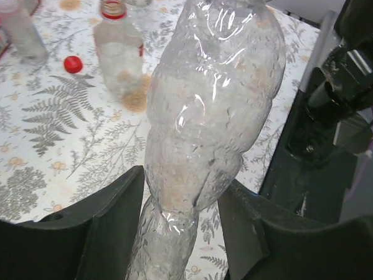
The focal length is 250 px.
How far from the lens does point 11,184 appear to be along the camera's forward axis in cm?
31.6

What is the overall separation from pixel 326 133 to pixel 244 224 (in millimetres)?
402

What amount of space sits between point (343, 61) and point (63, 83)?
16.30 inches

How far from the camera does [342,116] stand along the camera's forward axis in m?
0.385

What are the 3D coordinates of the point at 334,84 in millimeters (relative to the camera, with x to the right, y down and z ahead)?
(202, -75, 335)

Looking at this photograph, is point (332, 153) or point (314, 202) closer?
point (314, 202)

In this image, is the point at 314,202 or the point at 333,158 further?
the point at 333,158

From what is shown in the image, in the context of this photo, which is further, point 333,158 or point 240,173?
point 333,158

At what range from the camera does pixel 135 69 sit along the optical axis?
344 mm

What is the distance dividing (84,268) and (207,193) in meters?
0.046

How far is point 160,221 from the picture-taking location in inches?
3.50

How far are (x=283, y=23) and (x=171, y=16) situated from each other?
241mm

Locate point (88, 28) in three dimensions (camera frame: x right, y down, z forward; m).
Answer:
(-0.183, -0.208, 0.455)

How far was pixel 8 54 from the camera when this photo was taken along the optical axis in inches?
16.04

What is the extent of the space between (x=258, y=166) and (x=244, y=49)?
1.033ft

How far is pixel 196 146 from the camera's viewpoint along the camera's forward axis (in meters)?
0.081

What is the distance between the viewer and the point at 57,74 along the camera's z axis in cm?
40.2

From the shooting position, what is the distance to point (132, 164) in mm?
350

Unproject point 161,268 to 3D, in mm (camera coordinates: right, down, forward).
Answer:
(-9, 48, 90)

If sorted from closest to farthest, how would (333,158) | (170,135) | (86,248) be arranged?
1. (86,248)
2. (170,135)
3. (333,158)

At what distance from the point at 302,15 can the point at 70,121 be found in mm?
565

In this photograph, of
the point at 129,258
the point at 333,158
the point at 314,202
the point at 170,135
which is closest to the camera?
the point at 170,135

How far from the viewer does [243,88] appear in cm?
8.1
